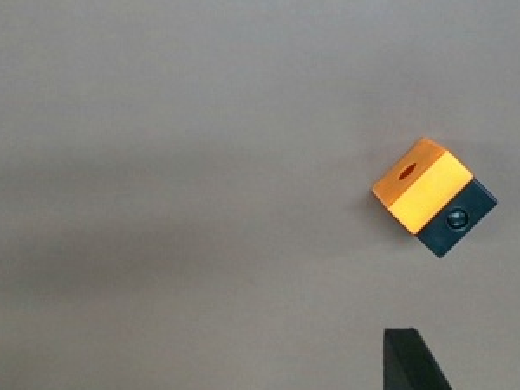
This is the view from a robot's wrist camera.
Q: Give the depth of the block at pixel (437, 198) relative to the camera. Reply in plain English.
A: Close to 56.8 cm.
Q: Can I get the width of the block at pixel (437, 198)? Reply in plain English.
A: roughly 8.9 cm
